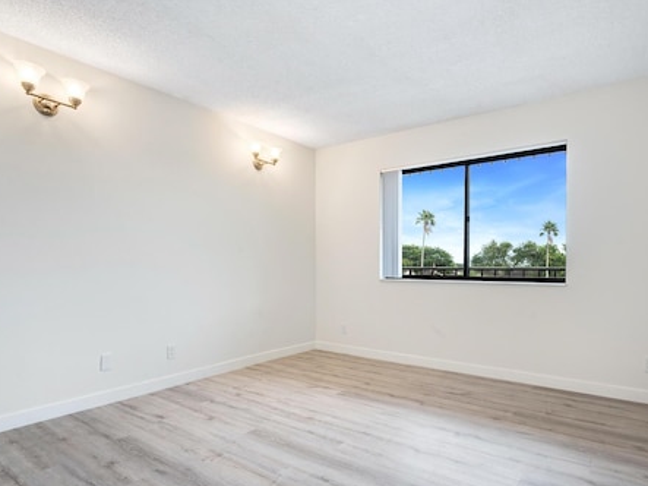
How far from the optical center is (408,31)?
2.56 m

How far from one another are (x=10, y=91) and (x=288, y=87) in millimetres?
1884

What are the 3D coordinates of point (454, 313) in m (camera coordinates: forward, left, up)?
(3.92, -1.33, -0.73)

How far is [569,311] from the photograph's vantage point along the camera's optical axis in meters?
3.24

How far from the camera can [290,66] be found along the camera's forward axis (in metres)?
3.09

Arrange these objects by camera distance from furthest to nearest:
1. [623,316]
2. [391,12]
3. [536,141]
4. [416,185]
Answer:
[416,185], [536,141], [623,316], [391,12]

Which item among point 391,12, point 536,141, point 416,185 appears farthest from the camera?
point 416,185

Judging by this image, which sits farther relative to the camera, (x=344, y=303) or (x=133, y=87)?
(x=344, y=303)

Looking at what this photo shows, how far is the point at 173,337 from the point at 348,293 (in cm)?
203

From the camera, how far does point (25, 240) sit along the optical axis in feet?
9.26

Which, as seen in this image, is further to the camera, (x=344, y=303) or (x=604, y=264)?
(x=344, y=303)

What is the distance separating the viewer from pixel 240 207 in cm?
426

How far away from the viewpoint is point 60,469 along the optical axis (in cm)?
214

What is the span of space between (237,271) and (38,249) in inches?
67.3

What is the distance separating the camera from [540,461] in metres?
2.04

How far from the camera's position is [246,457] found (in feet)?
7.25

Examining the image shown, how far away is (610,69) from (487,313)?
2.21 meters

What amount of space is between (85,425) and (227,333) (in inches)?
59.3

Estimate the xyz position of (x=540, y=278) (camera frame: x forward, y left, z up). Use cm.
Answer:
(353, -201, -34)

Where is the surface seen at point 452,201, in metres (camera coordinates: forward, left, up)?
(4.26, -1.41, 0.45)

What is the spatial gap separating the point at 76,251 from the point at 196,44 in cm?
171

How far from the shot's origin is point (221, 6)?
2406mm

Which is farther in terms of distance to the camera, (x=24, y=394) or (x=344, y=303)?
(x=344, y=303)
